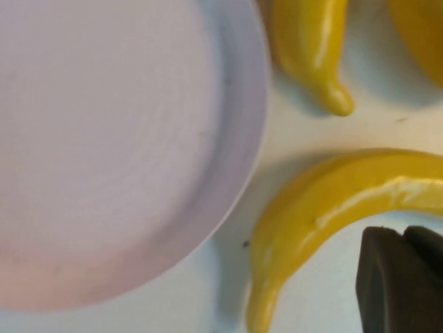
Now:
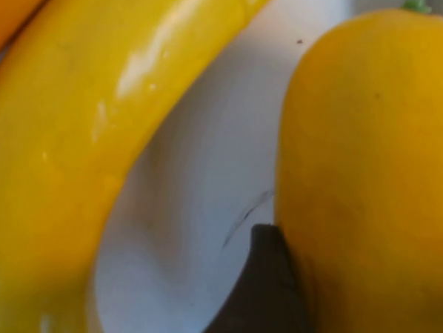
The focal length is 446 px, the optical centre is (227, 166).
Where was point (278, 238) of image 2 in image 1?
on the gripper
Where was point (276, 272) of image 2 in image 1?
on the gripper
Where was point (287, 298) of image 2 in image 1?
on the gripper
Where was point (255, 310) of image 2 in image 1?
on the gripper
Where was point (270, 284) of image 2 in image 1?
on the gripper
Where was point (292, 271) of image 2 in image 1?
on the gripper
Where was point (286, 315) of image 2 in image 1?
on the gripper
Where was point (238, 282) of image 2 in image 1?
on the gripper
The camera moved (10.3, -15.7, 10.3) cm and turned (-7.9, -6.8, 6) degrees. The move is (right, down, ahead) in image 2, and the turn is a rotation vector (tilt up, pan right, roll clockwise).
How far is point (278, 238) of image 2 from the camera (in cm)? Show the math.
Match in image 1: it moves with the camera, so can't triangulate
Depth ≈ 10.2 cm
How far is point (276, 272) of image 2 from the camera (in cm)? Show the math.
Match in image 1: it moves with the camera, so can't triangulate
Depth ≈ 8.7 cm
